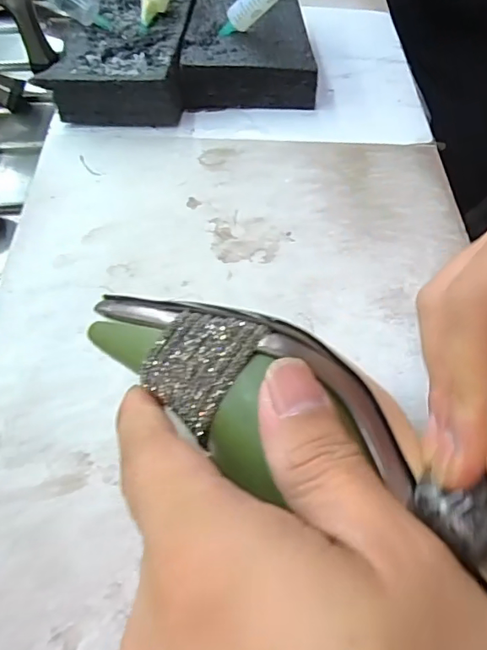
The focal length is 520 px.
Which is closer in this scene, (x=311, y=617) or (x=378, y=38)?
(x=311, y=617)

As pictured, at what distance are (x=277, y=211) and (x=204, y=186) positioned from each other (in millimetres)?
48

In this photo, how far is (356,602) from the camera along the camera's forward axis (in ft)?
0.340

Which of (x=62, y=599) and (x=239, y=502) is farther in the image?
(x=62, y=599)

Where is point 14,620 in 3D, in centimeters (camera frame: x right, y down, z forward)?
(-7.6, 10.0, 20.6)

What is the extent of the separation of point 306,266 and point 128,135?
154mm

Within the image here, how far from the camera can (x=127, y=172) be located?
31.4cm

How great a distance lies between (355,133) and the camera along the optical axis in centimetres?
31.9

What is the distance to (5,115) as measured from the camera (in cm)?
44.6

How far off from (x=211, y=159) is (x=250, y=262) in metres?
0.083

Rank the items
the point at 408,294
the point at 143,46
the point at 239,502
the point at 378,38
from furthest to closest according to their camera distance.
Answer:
the point at 378,38 > the point at 143,46 > the point at 408,294 > the point at 239,502

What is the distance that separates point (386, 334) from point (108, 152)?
206mm

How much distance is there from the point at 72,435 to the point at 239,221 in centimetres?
13.5

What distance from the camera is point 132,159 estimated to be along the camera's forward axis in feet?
1.053

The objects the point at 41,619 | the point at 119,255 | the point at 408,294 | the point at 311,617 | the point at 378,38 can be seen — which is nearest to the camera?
the point at 311,617

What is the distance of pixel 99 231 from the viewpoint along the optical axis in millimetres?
293

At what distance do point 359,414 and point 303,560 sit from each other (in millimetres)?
63

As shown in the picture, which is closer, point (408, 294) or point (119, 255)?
point (408, 294)

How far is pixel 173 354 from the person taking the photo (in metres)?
0.176

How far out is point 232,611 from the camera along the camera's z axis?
0.353 feet

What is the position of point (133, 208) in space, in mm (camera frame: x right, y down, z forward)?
(-61, -68, 299)

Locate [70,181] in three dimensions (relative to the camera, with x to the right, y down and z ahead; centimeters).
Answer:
(-10.1, -8.8, 31.5)

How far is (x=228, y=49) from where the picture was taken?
321mm
